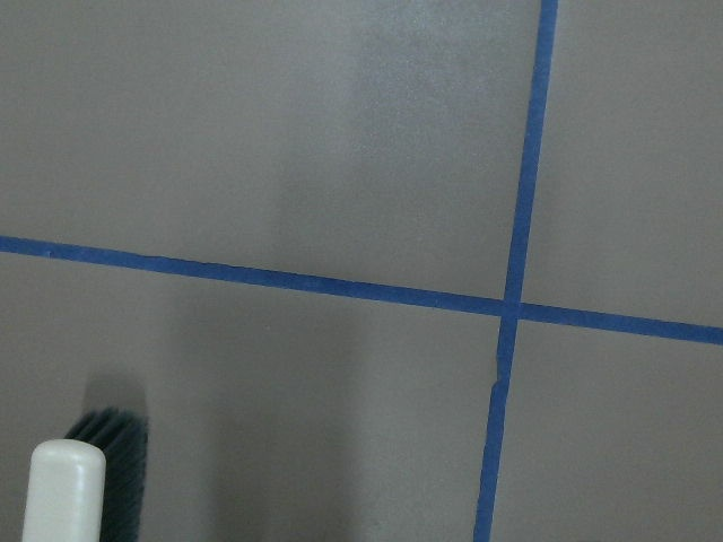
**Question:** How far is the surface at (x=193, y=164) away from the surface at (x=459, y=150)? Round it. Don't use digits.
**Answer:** Six inches

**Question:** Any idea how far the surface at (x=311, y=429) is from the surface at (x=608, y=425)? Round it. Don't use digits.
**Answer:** Seven inches

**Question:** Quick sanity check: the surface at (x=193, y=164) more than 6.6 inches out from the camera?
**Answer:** Yes

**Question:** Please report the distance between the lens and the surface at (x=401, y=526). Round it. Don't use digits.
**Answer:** Twelve inches

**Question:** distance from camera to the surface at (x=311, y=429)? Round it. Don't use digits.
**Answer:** Thirteen inches

